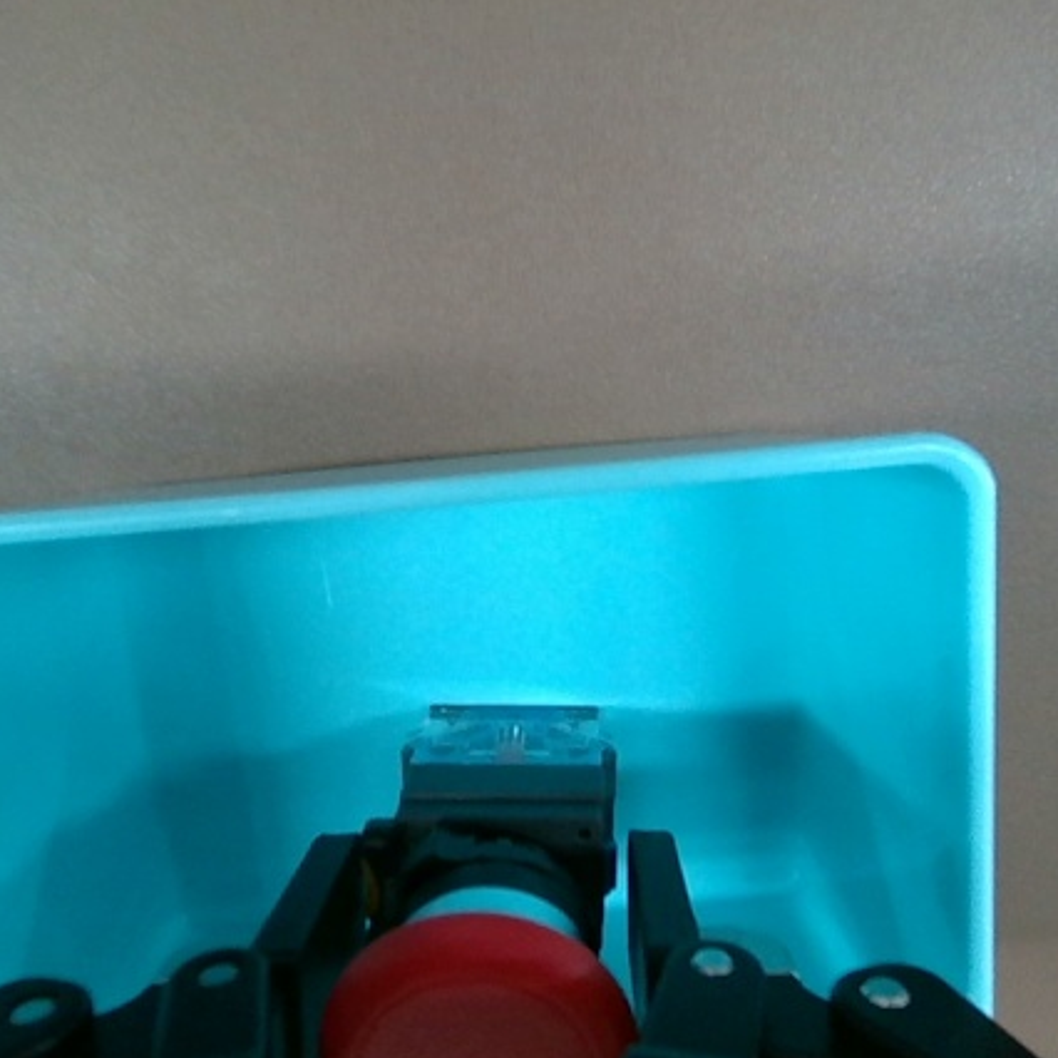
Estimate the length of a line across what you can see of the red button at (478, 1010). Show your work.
Real size ≈ 3.6 cm
Opposite edges: (326, 1010), (629, 1010)
Size in the image = 629 - 326 = 303 px
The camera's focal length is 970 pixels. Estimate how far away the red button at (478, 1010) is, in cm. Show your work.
Depth = focal length × real size / size in the image = 970 × 3.6 / 303 = 11.5 cm
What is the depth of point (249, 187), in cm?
16.9
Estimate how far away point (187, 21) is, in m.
0.163
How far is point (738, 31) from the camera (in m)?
0.163
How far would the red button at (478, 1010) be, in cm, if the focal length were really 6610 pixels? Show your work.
Depth = focal length × real size / size in the image = 6610 × 3.6 / 303 = 78.5 cm
